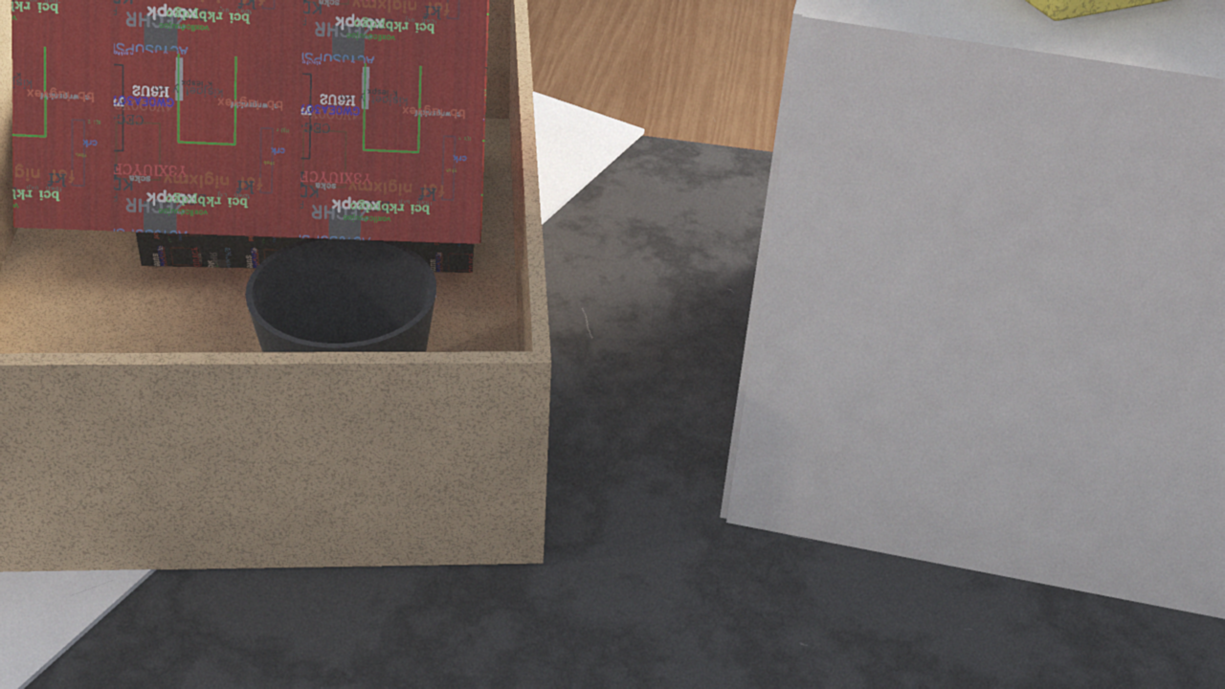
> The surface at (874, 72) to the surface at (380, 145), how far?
24.4 centimetres.
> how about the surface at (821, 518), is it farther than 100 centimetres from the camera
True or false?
False.
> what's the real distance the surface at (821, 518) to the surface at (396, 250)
24.0 centimetres.
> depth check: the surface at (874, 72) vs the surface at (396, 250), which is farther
The surface at (396, 250).
